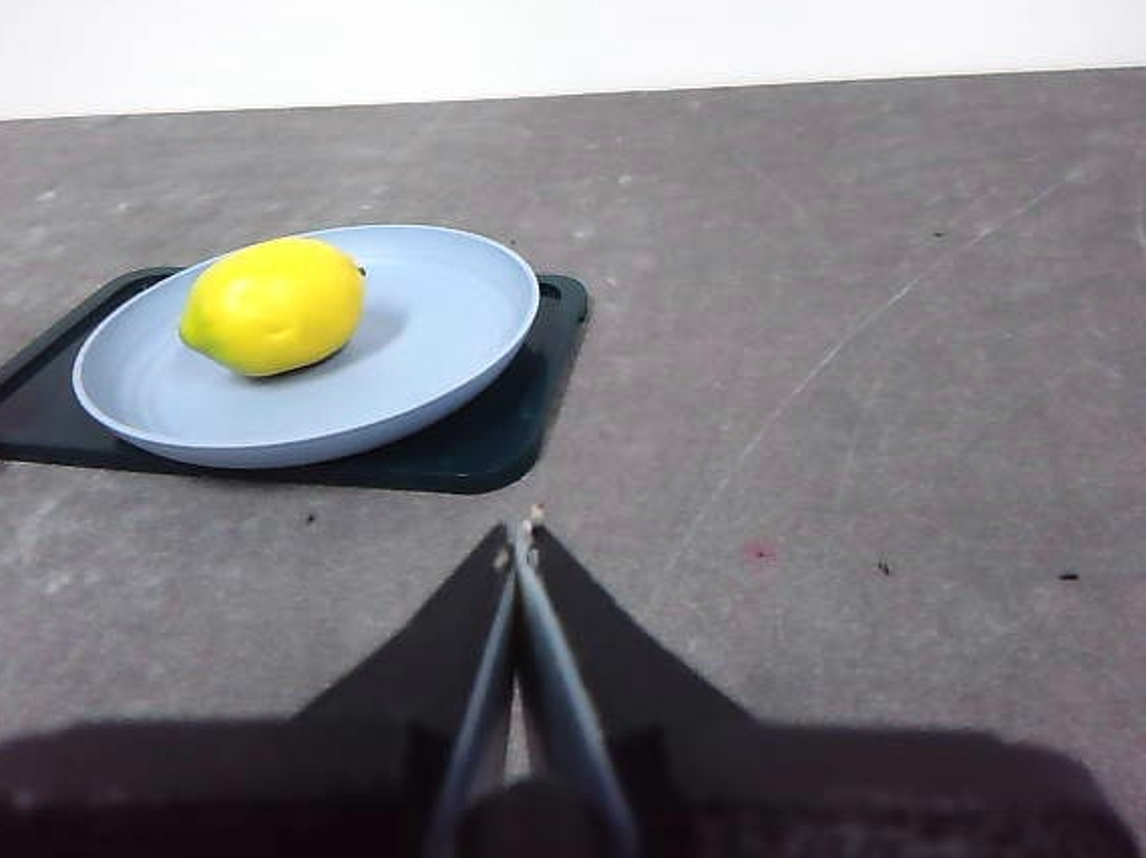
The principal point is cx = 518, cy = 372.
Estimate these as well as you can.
If the camera's axes are x right, y down, z forward, what are the coordinates of the yellow lemon relative to the camera, in mm? (-98, -27, 362)
